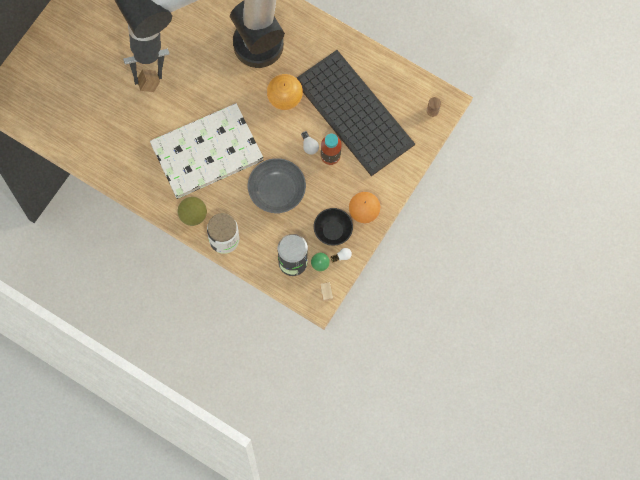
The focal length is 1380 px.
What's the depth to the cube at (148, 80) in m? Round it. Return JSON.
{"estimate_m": 3.1}

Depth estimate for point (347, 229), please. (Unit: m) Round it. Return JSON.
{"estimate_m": 3.2}

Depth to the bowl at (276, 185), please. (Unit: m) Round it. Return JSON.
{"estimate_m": 3.2}

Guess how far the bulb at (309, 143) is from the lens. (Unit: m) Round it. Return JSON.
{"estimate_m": 3.2}

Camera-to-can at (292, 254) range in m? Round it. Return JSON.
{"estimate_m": 3.0}

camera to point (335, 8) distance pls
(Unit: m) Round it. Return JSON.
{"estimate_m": 4.3}

